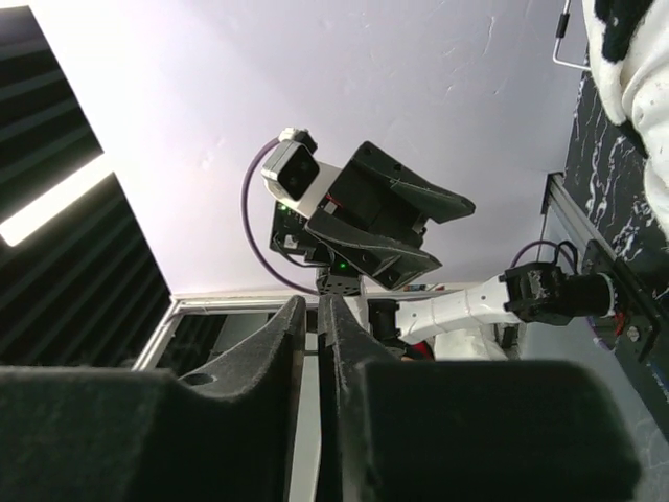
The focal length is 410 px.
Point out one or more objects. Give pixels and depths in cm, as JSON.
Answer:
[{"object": "striped pillowcase", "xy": [627, 52], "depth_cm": 21.2}]

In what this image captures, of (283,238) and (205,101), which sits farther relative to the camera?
(205,101)

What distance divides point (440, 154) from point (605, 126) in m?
0.28

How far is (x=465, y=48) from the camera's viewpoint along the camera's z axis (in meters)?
0.69

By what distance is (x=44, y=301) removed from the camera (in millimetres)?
2289

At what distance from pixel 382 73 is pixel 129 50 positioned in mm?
465

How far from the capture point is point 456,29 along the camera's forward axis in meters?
0.67

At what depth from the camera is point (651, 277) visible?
0.50 m

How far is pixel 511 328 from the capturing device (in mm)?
1178

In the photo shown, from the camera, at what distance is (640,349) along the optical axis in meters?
0.53

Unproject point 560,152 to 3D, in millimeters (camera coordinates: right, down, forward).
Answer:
(427, -194, 771)

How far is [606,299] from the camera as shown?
0.57 meters

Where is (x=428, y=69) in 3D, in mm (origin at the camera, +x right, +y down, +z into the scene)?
(162, -323, 714)

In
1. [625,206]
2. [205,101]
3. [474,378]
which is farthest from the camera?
[205,101]

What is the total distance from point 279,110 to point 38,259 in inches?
86.26

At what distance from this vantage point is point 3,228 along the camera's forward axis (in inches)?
78.99

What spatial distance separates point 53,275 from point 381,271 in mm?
2648

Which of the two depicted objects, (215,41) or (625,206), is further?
(215,41)
